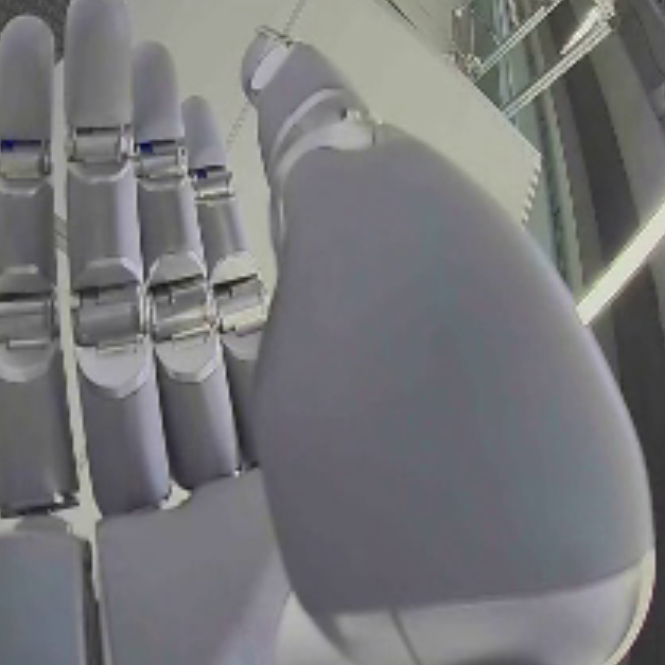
Question: what is distance of the surface at (418,52) to the camera
[centimetres]
Answer: about 102.6 centimetres

Question: What's the length of the vector from the surface at (421,90) to the surface at (326,20), in centimetres?
Answer: about 29.9 centimetres

Question: If I'm looking through this camera, how far away is the surface at (491,141), in centimetres?
Answer: about 116.3 centimetres

Question: Estimate the camera's range to the surface at (408,77). [centimetres]
Answer: about 102.8 centimetres

Question: What is the depth value of the surface at (408,103), in centimetres?
Answer: about 104.0 centimetres

Question: How far from the surface at (408,103) is the surface at (491,141), in centimetres?
Answer: about 30.0 centimetres

